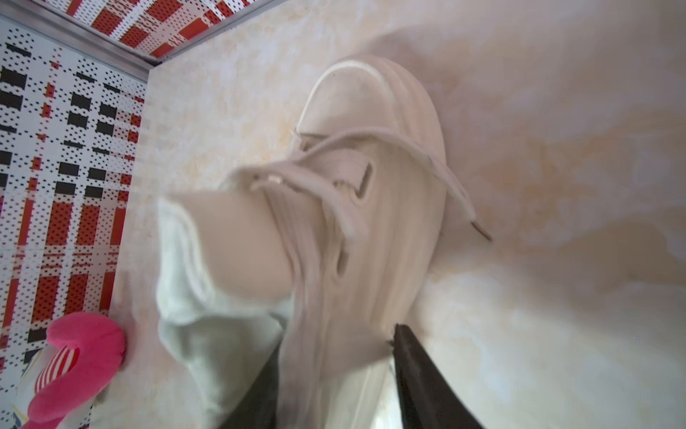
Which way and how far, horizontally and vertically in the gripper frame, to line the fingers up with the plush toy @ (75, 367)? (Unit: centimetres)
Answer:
34.3 to the left; 21.2 down
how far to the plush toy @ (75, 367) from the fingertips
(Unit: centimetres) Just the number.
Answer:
42.2
